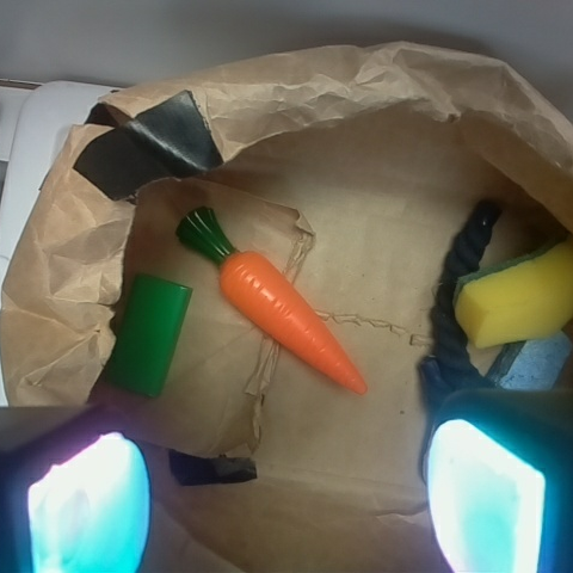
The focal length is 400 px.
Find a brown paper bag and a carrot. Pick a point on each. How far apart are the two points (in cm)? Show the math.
Brown paper bag: pixel (361, 154), depth ≈ 20.2 cm
Carrot: pixel (252, 283), depth ≈ 19.9 cm
Difference across the image ≈ 8.7 cm
Depth difference = 20.2 − 19.9 = 0.3 cm
Distance = √(difference across the image² + depth difference²) = √(8.7² + 0.3²) = 8.7 cm
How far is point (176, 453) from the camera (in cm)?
22.3
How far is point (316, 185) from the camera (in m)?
0.219
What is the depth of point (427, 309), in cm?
22.4
